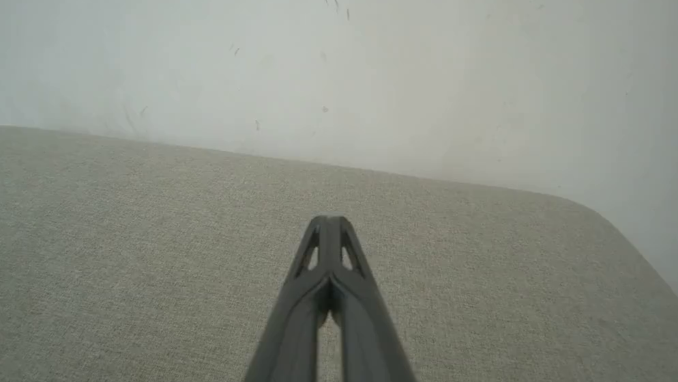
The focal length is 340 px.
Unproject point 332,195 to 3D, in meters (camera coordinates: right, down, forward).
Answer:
(-0.009, 0.005, 0.414)

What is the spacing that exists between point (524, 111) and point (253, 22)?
452 millimetres

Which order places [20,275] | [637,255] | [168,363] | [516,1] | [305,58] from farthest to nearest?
[305,58]
[516,1]
[637,255]
[20,275]
[168,363]

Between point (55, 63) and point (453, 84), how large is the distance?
716 millimetres

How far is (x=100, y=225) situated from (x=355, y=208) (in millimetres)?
262

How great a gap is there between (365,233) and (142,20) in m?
0.512

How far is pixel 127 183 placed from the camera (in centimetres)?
38.8

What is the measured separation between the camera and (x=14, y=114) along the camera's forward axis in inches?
26.40

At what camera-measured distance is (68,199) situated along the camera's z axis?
13.80 inches

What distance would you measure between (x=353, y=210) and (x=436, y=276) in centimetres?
11.8

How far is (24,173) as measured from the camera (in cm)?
38.9

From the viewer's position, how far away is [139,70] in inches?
22.90

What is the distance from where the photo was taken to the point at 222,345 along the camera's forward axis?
9.45 inches

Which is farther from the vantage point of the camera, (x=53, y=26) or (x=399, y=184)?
(x=53, y=26)

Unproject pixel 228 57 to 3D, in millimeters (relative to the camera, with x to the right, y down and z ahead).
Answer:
(-185, -222, 550)

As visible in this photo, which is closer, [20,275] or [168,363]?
[168,363]

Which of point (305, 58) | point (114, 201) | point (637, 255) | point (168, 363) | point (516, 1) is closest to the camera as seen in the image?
point (168, 363)

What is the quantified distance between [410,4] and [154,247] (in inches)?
17.78

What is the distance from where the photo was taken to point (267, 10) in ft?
1.647

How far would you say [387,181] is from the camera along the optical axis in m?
0.469

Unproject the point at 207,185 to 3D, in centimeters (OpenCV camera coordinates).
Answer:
(-16.0, -0.7, 40.4)

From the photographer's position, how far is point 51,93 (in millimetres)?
632
